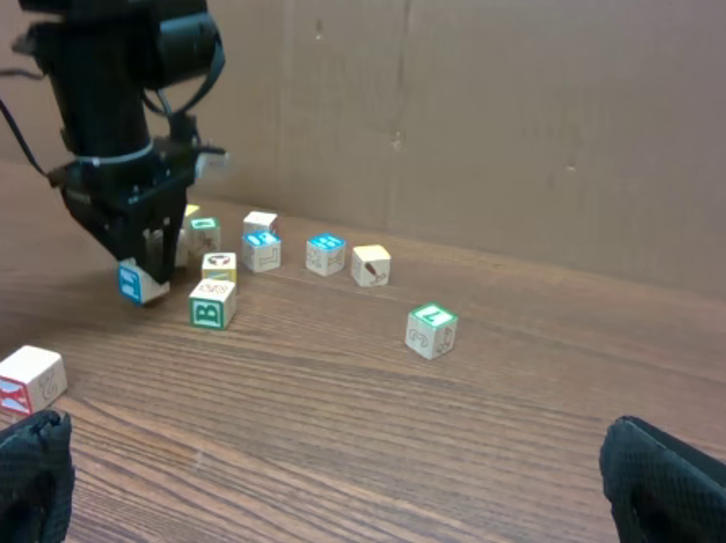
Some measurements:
Which one is closer to the fingertips here, the wooden cube @ column 214, row 295 or the teal-faced cube @ column 327, row 247? Tell me briefly.
It's the wooden cube that's closer.
Estimate how far from the lens the small cube @ column 30, row 380 is. Report lengths in inches. Tell me briefly.
Depth: 13.0 inches.
What direction, left or right, puts the gripper in line with the small cube @ column 30, row 380? Tell me briefly.
It's left for the small cube @ column 30, row 380.
